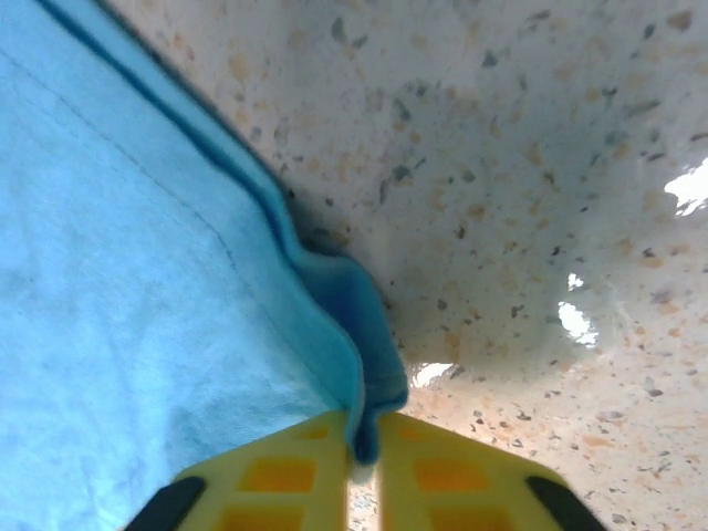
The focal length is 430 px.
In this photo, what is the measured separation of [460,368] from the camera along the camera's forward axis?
0.310 ft

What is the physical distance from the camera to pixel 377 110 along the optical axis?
0.234 feet

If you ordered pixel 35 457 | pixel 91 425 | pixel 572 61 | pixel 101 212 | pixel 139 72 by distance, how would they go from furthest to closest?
pixel 35 457
pixel 91 425
pixel 101 212
pixel 139 72
pixel 572 61

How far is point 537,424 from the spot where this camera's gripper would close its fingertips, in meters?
0.04

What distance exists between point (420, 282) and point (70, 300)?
104 millimetres

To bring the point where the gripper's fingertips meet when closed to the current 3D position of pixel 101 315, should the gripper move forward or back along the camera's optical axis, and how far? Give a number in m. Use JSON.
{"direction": "forward", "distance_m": 0.031}

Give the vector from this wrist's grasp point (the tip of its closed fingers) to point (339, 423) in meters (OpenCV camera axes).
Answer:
(-0.005, -0.006, -0.011)

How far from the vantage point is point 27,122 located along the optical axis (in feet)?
0.31

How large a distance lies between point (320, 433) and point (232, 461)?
0.65 inches

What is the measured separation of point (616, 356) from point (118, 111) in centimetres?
10.7

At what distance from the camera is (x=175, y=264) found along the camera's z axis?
0.337 ft

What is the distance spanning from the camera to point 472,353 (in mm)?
91

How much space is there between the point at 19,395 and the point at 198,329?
0.401ft

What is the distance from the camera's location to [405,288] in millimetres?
88

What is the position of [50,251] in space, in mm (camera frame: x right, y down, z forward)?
(-82, -5, 115)

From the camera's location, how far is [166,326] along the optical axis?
0.12 metres

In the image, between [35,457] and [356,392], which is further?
[35,457]

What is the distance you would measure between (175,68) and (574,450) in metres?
0.12

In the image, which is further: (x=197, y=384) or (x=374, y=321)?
(x=197, y=384)

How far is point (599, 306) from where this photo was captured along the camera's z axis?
7.7cm

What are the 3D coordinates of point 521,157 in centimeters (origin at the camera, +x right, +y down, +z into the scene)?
(2.6, -1.8, 6.8)

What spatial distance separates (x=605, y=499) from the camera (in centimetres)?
10.1

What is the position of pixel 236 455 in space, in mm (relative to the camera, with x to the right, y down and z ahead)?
(-19, 30, 70)

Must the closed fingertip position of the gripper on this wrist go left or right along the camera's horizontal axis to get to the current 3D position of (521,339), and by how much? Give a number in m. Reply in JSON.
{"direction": "right", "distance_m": 0.031}

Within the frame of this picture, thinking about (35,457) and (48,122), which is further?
(35,457)

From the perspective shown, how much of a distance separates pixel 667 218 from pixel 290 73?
6.4 centimetres

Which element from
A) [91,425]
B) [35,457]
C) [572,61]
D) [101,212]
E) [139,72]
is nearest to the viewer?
[572,61]
